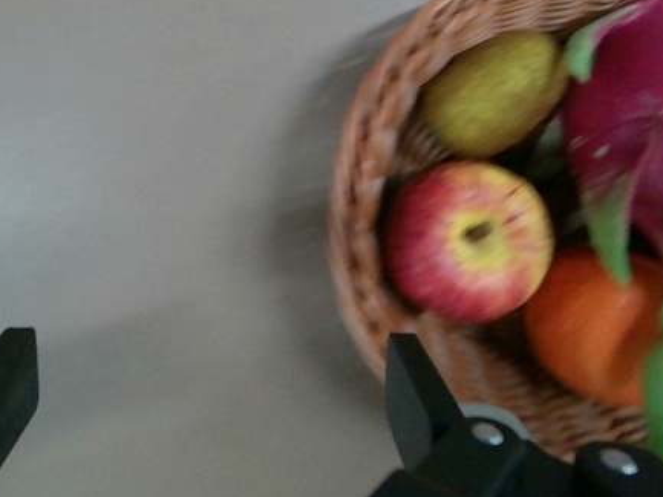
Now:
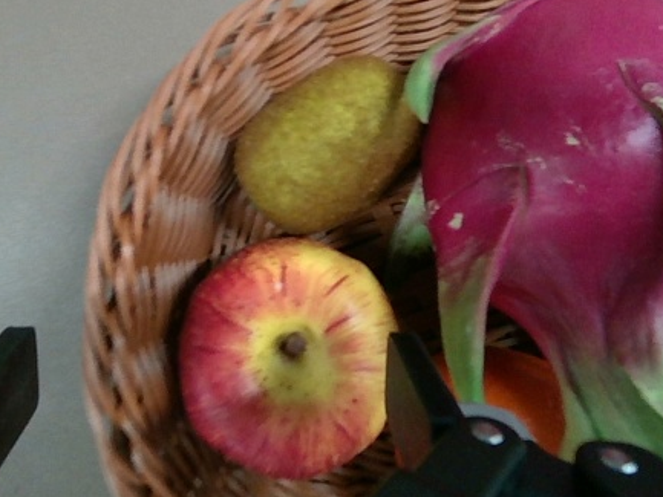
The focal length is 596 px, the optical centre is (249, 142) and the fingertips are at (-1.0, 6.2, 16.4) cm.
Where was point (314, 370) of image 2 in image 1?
[494, 249]
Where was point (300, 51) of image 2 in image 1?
[479, 25]
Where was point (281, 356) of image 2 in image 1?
[470, 239]
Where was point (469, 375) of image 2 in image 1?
[612, 251]
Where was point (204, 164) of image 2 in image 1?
[404, 107]
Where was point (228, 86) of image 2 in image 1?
[433, 51]
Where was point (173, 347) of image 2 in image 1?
[381, 234]
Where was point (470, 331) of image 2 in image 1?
[616, 222]
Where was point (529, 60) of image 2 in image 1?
out of view
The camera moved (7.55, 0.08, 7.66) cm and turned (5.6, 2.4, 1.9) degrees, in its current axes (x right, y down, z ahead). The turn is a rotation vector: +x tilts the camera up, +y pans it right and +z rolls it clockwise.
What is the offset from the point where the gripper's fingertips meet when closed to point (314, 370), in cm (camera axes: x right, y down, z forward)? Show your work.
In image 1: (494, 249)
Lens distortion: small
Without the rotation = (494, 249) rotated by (-5.6, -2.4, -1.9) degrees = (475, 300)
Shift in x = 475 - 314 = 161 px
Pixels from centre = 475 - 249 = 226 px
Depth = (focal length × move right - pixels from centre × move ahead) / shift = (596 × 7.55 - 226 × 7.66) / 161 = (4499.8 - 1731.16) / 161 = 2768.64 / 161 = 17.2 cm
Right of the camera = (x - centre x) × depth / focal length = (314 - 249) × 17.2 / 596 = 1.9 cm
Down from the camera = (y - centre y) × depth / focal length = (370 - 142) × 17.2 / 596 = 6.6 cm
Offset = (right, down, depth) - fingertips = (1.9, 6.6, 17.2) - (-1.0, 6.2, 16.4) = (2.9, 0.4, 0.8) cm
Between the fingers? maybe
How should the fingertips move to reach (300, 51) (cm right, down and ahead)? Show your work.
In image 1: (479, 25)
Lens distortion: small
Without the rotation = (479, 25) rotated by (-5.6, -2.4, -1.9) degrees = (445, 79)
Shift in x = 445 - 300 = 145 px
Pixels from centre = 445 - 249 = 196 px
Depth = (focal length × move right - pixels from centre × move ahead) / shift = (596 × 7.55 - 196 × 7.66) / 145 = (4499.8 - 1501.36) / 145 = 2998.44 / 145 = 20.7 cm
Right of the camera = (x - centre x) × depth / focal length = (300 - 249) × 20.7 / 596 = 1.8 cm
Down from the camera = (y - centre y) × depth / focal length = (51 - 142) × 20.7 / 596 = -3.2 cm
Offset = (right, down, depth) - fingertips = (1.8, -3.2, 20.7) - (-1.0, 6.2, 16.4) = (2.8, -9.4, 4.3) cm
Between the fingers? no
